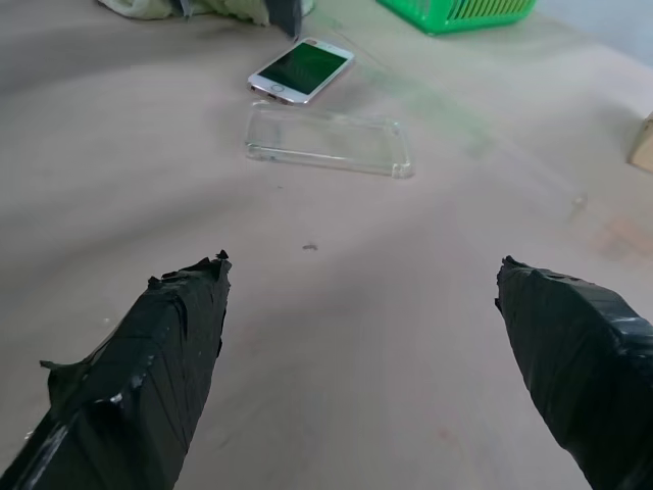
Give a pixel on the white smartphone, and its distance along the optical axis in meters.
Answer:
(300, 68), 0.348 meters

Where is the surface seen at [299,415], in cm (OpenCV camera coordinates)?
(-0.9, 7.0, 16.5)

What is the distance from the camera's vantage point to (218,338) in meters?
0.10

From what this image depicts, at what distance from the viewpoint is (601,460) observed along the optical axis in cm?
6.4

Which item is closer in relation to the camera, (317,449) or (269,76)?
(317,449)

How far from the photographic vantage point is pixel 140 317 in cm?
6.7

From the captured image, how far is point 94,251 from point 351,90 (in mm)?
246

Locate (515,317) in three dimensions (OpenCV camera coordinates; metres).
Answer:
(0.045, 0.017, 0.092)

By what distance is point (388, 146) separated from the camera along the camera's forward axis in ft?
0.99

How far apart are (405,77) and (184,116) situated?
21.8cm

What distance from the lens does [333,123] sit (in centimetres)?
30.7

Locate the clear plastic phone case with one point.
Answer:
(328, 141)

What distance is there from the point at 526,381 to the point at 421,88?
34.5cm

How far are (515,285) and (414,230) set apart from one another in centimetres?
16.0

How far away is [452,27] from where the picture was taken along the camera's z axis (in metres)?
0.48

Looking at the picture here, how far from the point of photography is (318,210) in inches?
9.72

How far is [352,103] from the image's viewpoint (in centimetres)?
33.2

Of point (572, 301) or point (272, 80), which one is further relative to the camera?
point (272, 80)
